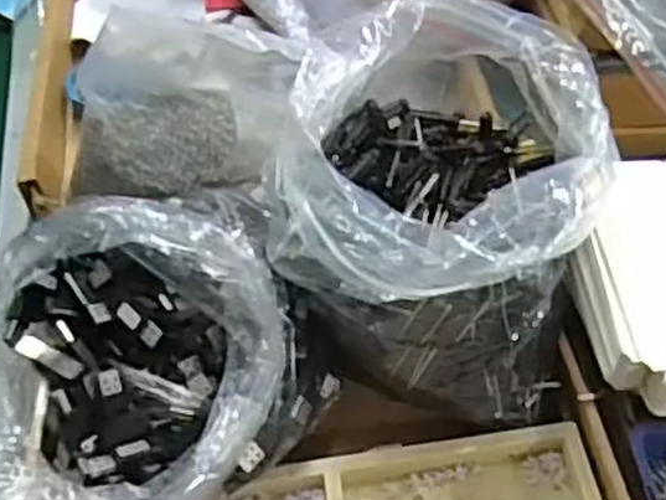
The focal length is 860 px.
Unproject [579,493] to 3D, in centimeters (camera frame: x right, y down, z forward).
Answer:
(15.6, 15.3, 53.8)

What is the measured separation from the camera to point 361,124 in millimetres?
605

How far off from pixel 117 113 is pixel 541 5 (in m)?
0.362

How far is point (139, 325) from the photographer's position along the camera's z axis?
574mm

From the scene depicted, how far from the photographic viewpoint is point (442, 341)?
1.660 ft

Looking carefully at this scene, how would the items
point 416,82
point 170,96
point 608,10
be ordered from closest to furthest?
point 608,10, point 170,96, point 416,82

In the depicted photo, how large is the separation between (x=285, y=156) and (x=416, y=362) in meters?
0.147

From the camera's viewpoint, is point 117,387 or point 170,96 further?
point 170,96

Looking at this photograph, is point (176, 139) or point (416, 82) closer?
point (176, 139)

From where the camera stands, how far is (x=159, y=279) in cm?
57.9

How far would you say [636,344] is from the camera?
1.589ft

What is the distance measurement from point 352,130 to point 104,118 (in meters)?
0.189

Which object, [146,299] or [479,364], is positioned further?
[146,299]

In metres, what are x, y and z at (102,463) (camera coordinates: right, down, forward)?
(-0.133, 0.124, 0.526)

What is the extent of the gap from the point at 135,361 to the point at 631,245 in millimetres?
327

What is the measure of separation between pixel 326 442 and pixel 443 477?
0.288ft

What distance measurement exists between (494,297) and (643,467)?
0.458 ft

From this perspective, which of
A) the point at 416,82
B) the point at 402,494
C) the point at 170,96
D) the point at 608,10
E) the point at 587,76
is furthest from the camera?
the point at 416,82

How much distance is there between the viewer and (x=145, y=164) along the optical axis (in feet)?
2.120

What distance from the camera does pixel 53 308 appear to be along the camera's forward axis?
1.897ft

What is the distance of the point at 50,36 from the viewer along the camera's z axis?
793 millimetres

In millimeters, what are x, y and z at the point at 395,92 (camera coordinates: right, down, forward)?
(58, -146, 786)

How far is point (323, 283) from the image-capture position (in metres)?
0.515
